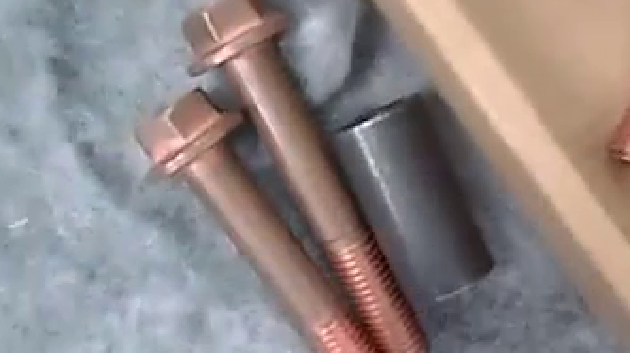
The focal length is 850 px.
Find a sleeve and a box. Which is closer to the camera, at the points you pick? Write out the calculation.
Sleeve: at (414, 208), depth ≈ 15.2 cm
Box: at (508, 102), depth ≈ 12.1 cm
Depths: 12.1 < 15.2
Answer: box
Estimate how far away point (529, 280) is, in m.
0.17
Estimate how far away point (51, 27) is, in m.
0.15
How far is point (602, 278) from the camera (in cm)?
12.9
